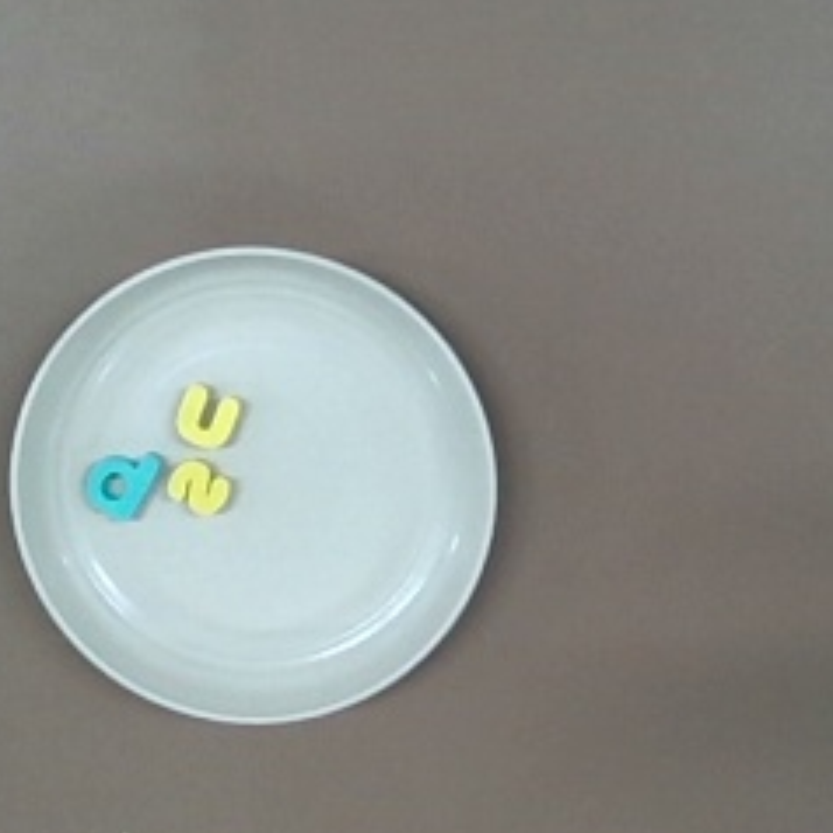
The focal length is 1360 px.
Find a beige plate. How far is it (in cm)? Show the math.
Position in the image: (330, 621)
Edge pixels: (12, 486), (498, 486)
Size in the image = 498 - 12 = 486 px
Physical size: about 19.9 cm
Depth = focal length * physical size / size in the image = 1360 * 19.9 / 486 = 55.7 cm
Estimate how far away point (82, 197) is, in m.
0.56
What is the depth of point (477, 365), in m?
0.57
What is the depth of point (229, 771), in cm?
59.9
